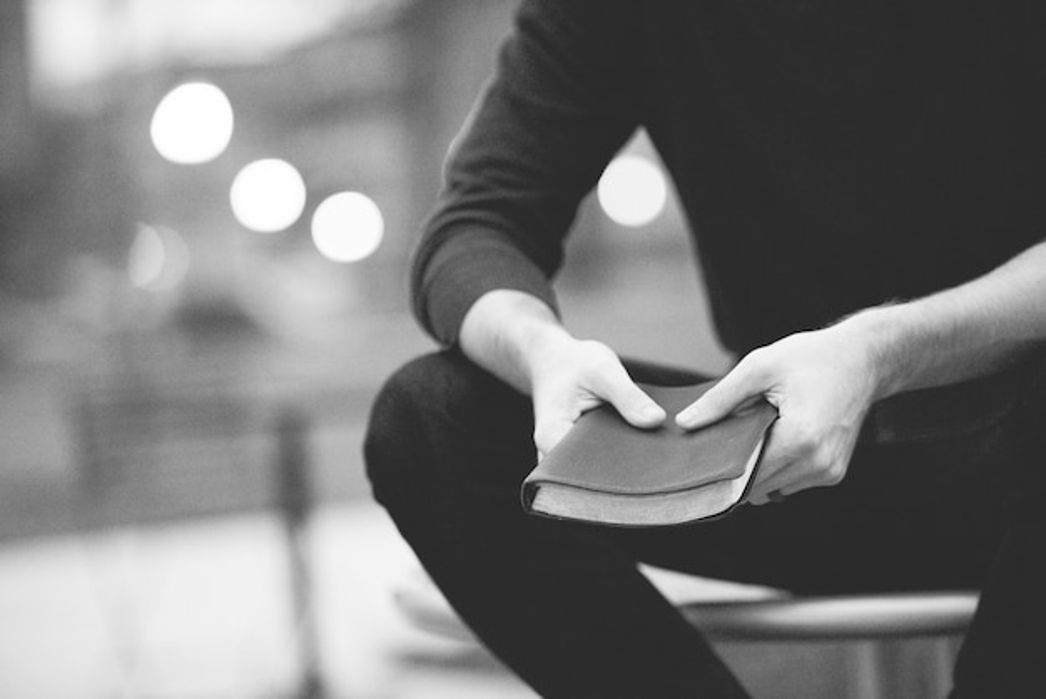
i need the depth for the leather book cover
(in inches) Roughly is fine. about 47 inches
